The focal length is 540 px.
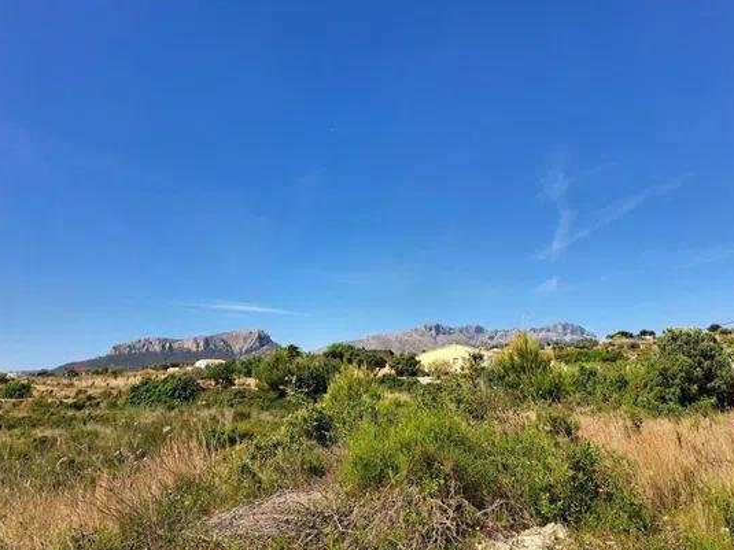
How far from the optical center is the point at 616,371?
66.8 ft

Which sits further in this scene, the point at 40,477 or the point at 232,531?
the point at 40,477

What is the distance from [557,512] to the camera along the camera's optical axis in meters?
5.26

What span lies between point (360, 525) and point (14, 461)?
19.3ft

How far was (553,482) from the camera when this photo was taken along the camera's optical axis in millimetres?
5503

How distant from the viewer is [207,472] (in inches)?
248

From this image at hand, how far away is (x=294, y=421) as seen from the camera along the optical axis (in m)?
8.65

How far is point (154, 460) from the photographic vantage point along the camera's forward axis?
6847mm

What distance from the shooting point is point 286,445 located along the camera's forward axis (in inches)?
291

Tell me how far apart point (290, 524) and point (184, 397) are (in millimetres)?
40993

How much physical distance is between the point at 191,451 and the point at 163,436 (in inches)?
199

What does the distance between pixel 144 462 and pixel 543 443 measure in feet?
16.0

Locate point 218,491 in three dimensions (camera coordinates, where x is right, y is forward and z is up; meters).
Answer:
(-1.66, 6.01, -2.44)

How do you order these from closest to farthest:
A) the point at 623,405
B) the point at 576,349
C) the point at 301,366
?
the point at 623,405 < the point at 301,366 < the point at 576,349

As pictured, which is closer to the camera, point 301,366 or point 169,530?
point 169,530

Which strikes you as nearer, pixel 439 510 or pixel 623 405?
pixel 439 510

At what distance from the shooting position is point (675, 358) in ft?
53.2

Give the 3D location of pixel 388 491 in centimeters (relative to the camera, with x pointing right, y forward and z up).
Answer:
(21, 525, -213)

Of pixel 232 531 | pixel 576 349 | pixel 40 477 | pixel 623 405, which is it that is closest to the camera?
pixel 232 531

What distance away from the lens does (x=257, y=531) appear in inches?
195

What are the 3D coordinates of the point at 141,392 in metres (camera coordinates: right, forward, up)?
(-18.85, 44.81, -9.93)

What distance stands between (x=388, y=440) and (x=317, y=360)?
130 feet

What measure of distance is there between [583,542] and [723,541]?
3.67ft
